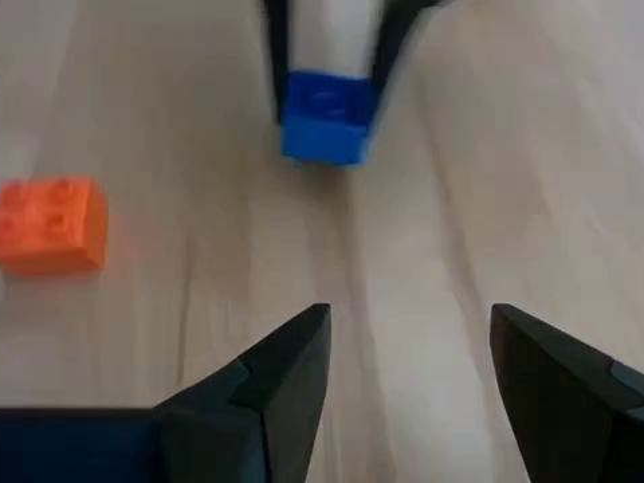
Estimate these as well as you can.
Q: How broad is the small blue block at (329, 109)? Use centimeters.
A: 3.3
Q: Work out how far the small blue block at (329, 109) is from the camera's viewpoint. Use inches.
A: 6.5
